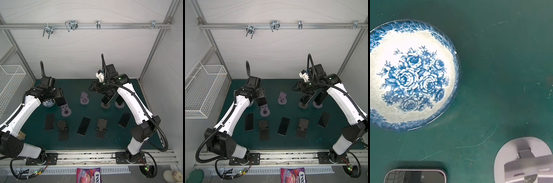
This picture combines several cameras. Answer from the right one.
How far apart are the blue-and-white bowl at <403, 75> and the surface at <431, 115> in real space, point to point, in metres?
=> 0.077 metres
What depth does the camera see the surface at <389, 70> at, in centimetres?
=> 33.4 centimetres
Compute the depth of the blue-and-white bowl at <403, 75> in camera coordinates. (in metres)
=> 0.337 metres
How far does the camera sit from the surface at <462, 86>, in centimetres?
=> 33.5 centimetres
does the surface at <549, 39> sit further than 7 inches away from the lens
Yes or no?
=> yes
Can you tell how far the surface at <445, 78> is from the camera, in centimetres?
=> 32.2 centimetres
